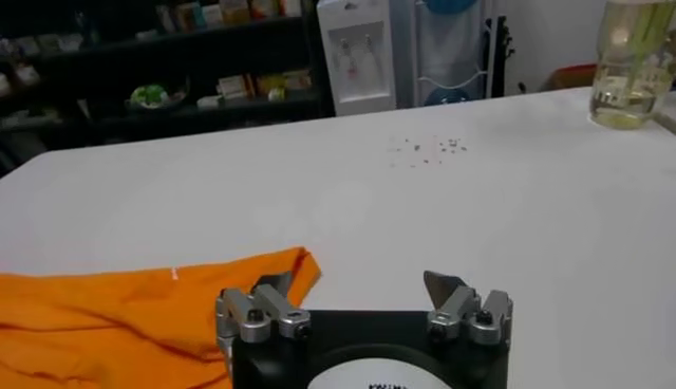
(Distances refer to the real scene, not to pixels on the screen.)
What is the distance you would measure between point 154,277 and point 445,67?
6.041ft

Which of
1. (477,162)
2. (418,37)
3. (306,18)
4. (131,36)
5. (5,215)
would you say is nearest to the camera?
(477,162)

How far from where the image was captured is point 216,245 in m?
0.444

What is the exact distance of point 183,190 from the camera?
567 millimetres

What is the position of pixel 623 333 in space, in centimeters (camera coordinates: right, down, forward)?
(22.6, 10.6, 27.4)

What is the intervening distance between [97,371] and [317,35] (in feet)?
5.626

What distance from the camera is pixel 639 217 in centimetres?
36.4

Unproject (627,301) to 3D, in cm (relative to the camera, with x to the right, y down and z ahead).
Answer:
(24.7, 8.7, 29.5)

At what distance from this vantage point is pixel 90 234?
0.512 m

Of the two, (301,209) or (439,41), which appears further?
(439,41)

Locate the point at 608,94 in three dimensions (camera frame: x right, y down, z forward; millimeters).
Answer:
(377, -148, 482)

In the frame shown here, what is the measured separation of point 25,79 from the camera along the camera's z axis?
168.7 cm

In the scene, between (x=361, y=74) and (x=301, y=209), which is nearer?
(x=301, y=209)

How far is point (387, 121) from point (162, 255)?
431mm

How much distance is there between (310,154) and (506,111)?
1.132 feet

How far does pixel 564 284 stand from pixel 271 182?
0.400 m

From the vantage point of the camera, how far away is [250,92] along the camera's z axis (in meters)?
1.959

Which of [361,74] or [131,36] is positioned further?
[131,36]

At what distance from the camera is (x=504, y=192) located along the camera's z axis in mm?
431

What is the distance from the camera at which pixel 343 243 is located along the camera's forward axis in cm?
40.9

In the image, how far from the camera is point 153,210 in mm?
535

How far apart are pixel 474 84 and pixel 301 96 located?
2.791 feet

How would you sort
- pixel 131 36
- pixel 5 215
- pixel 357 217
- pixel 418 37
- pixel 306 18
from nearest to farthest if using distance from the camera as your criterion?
pixel 357 217 < pixel 5 215 < pixel 306 18 < pixel 418 37 < pixel 131 36
